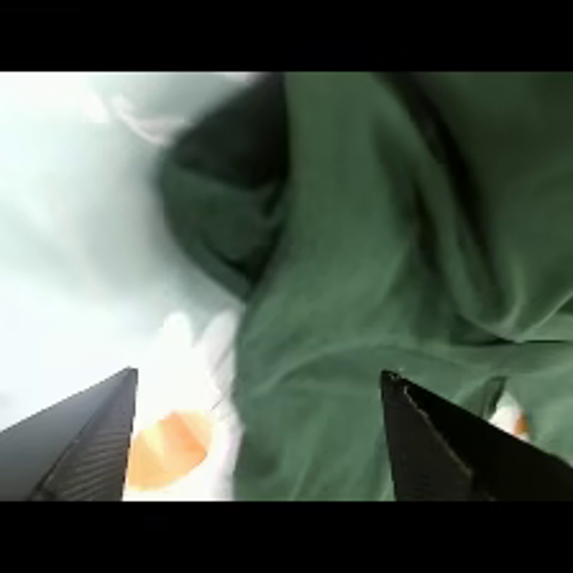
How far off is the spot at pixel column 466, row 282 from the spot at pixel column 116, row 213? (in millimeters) Roughly 158 mm in a straight line.
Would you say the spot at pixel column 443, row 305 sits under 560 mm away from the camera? Yes.
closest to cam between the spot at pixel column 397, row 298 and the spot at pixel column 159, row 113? The spot at pixel column 159, row 113 is closer.
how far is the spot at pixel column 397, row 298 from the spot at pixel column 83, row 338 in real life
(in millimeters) Somewhere around 138 mm.
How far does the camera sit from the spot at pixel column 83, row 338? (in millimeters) About 184 mm from the camera.
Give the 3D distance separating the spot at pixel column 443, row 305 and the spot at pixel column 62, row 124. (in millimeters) I get 188 mm.
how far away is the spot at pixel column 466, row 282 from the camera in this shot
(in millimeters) 263 mm.
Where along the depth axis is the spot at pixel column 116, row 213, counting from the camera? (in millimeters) The spot at pixel column 116, row 213 sits about 172 mm away.
